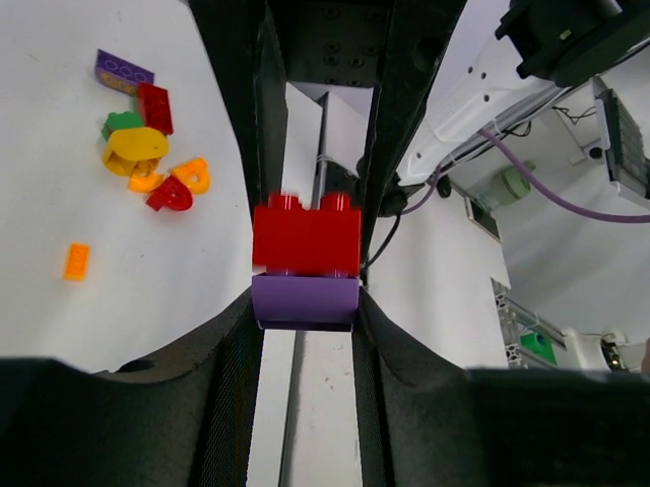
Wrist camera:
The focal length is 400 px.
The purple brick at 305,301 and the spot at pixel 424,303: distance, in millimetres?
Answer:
Looks like 614 millimetres.
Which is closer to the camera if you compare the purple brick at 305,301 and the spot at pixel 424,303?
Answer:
The purple brick at 305,301 is closest.
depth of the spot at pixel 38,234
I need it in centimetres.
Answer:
I'd say 34.3 centimetres.
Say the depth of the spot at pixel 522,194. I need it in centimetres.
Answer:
The spot at pixel 522,194 sits about 102.5 centimetres away.
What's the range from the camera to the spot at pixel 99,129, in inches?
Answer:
Its depth is about 16.8 inches.
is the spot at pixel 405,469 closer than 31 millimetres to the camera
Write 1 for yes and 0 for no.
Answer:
0
